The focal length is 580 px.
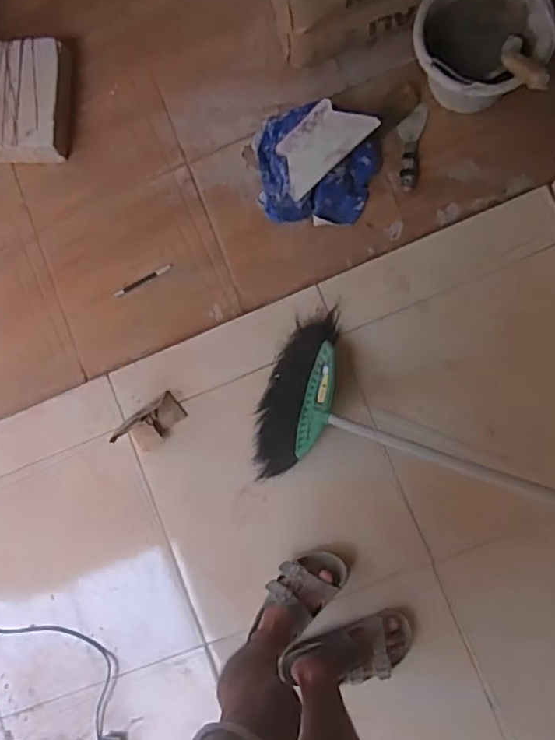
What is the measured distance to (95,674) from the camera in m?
1.16

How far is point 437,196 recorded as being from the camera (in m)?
1.24

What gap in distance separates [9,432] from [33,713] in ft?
1.97

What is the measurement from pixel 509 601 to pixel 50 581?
0.93 m

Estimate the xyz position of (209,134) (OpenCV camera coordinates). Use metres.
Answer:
(-0.150, -0.512, 1.309)

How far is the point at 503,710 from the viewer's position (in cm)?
108.1

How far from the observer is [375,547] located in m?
1.15

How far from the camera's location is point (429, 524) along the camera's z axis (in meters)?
1.13

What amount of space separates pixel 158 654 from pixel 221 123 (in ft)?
3.73

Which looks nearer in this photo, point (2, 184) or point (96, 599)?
point (96, 599)

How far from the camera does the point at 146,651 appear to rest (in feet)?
3.80

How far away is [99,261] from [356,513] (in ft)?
2.58

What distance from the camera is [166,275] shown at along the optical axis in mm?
1295

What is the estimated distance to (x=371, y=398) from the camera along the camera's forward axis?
3.949 ft

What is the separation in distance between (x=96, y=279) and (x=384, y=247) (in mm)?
632

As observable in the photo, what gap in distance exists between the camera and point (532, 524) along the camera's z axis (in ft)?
3.63

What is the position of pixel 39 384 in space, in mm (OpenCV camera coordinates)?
(-535, 35, 1284)

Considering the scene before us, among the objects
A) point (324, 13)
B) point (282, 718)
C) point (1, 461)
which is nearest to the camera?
point (282, 718)

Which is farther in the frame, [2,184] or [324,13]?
[2,184]

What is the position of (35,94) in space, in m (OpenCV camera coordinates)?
(-0.525, -0.591, 1.284)

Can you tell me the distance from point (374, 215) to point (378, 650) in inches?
34.18

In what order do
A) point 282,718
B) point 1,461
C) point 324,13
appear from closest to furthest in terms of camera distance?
1. point 282,718
2. point 324,13
3. point 1,461
